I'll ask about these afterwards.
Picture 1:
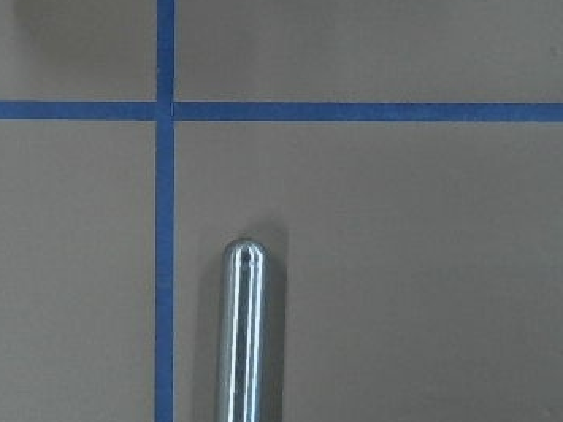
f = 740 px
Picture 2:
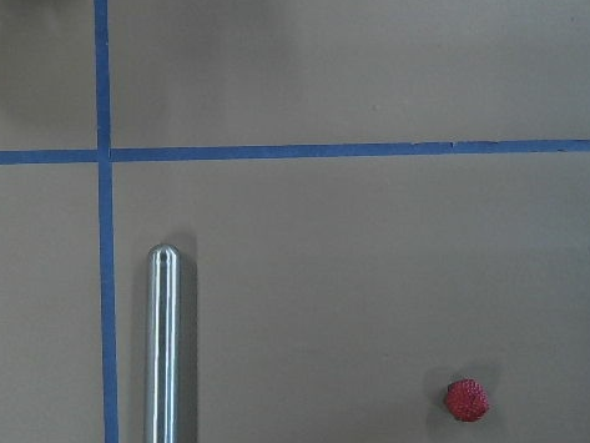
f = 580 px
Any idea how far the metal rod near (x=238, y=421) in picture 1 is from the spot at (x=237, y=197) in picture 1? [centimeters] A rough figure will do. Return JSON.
{"answer_cm": 12}

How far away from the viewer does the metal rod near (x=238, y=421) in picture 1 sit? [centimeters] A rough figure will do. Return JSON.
{"answer_cm": 37}

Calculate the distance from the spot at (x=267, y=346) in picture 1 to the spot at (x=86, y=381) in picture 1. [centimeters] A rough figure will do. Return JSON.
{"answer_cm": 10}

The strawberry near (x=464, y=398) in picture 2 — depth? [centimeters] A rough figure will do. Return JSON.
{"answer_cm": 42}

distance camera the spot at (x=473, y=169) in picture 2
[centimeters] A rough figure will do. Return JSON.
{"answer_cm": 45}

